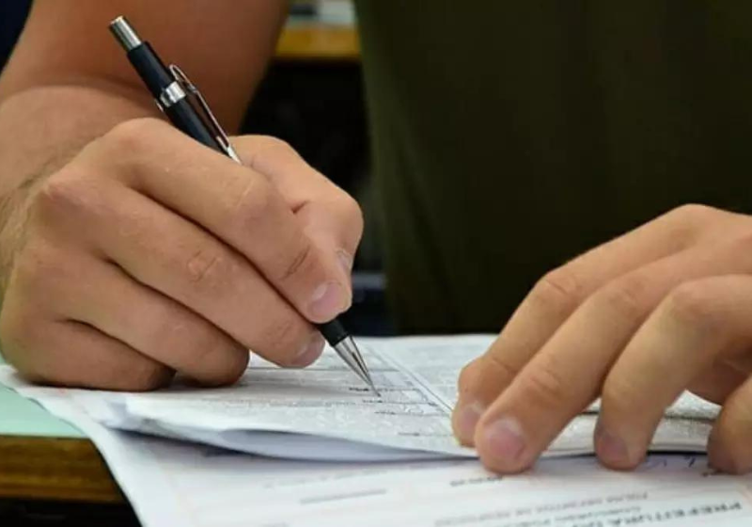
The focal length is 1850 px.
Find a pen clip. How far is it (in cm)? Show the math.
Location: (205, 111)
Edges: (173, 64), (240, 163)
Span in pixels = sqrt((240 - 173)^2 + (163 - 64)^2) = 120 px
True span ≈ 3.6 cm
Depth = focal length * true span / span in pixels = 1850 * 3.6 / 120 = 55.5 cm
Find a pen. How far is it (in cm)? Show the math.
Location: (217, 140)
Edges: (121, 16), (378, 391)
Span in pixels = sqrt((378 - 121)^2 + (391 - 16)^2) = 455 px
True span ≈ 13.6 cm
Depth = focal length * true span / span in pixels = 1850 * 13.6 / 455 = 55.3 cm
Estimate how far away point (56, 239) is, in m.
0.527
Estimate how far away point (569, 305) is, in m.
0.507
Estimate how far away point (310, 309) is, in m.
0.529
